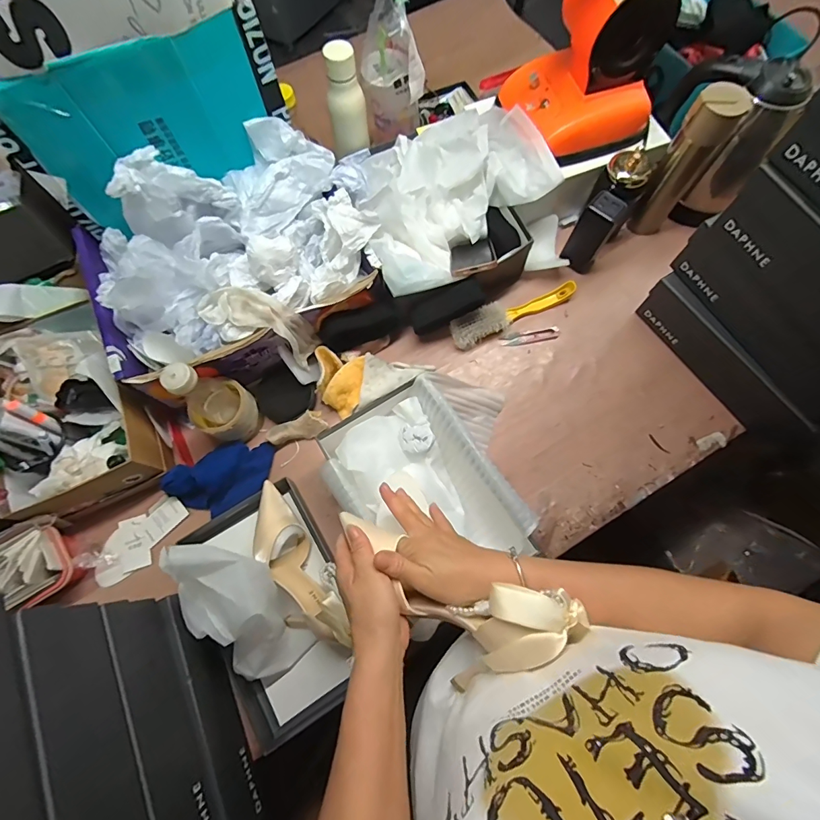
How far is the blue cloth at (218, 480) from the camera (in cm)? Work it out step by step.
Edge pixels: (167, 495), (274, 447)
Physical span ~ 18.4 cm
Span in the image = sqrt((274 - 167)**2 + (495 - 447)**2) = 117 px
Focal length ~ 420 px
Distance from the camera = focal length * physical span / span in the image = 420 * 18.4 / 117 = 66.1 cm
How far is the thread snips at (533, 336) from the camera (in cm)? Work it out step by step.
Edge pixels: (500, 341), (559, 332)
Physical span ~ 10.5 cm
Span in the image = sqrt((559 - 500)**2 + (341 - 332)**2) = 60 px
Distance from the camera = focal length * physical span / span in the image = 420 * 10.5 / 60 = 73.5 cm
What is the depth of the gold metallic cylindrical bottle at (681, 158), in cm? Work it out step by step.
Edge pixels: (738, 84), (629, 229)
Physical span ~ 29.7 cm
Span in the image = sqrt((738 - 629)**2 + (229 - 84)**2) = 181 px
Distance from the camera = focal length * physical span / span in the image = 420 * 29.7 / 181 = 68.9 cm
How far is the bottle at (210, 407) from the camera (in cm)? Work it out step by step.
Edge pixels: (161, 371), (259, 431)
Physical span ~ 16.7 cm
Span in the image = sqrt((259 - 161)**2 + (431 - 371)**2) = 115 px
Distance from the camera = focal length * physical span / span in the image = 420 * 16.7 / 115 = 61.0 cm
